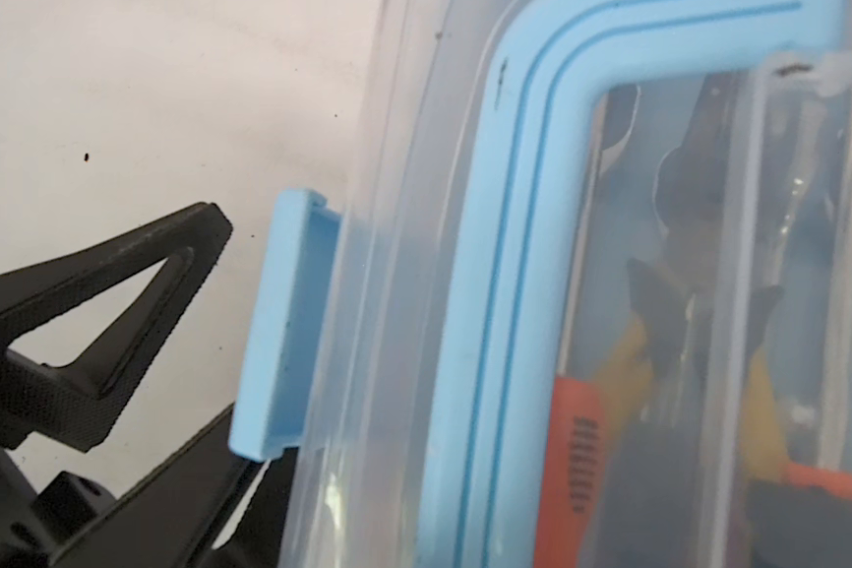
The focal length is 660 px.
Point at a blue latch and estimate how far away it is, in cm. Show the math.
Location: (282, 336)
Opposite edges: (250, 319), (321, 333)
Apparent size = √((321 − 250)² + (333 − 319)²) = 72 px
Physical size ≈ 1.4 cm
Distance = focal length × physical size ÷ apparent size = 660 × 1.4 ÷ 72 = 12.8 cm
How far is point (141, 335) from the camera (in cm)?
19.3
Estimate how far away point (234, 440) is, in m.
0.13
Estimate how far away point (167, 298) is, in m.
0.19
